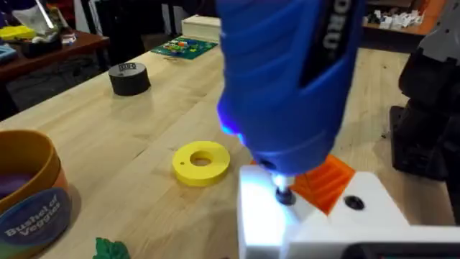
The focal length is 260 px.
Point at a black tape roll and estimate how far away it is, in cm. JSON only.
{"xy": [129, 78], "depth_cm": 59.4}
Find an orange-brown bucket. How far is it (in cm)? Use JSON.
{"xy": [29, 191], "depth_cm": 25.6}
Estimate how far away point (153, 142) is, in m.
0.468
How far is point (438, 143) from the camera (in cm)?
39.4
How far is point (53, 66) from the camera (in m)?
3.276
